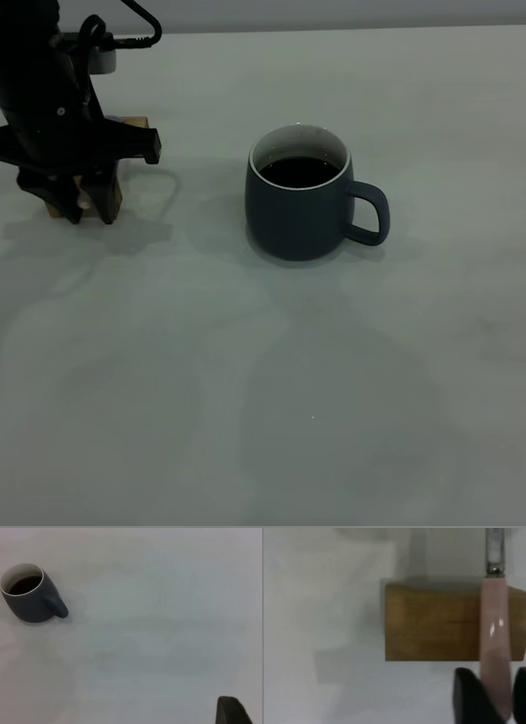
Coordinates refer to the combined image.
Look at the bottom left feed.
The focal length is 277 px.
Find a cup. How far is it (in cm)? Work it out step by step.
Position in the image: (29, 601)
Endpoints: (9, 608), (53, 584)
Size in pixels = sqrt((53 - 9)**2 + (608 - 584)**2) = 50 px
Physical size ~ 9.2 cm
Distance from the camera = focal length * physical size / size in pixels = 277 * 9.2 / 50 = 51.0 cm
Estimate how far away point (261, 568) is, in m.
0.636
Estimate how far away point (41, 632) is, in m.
0.557
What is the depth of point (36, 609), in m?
0.527
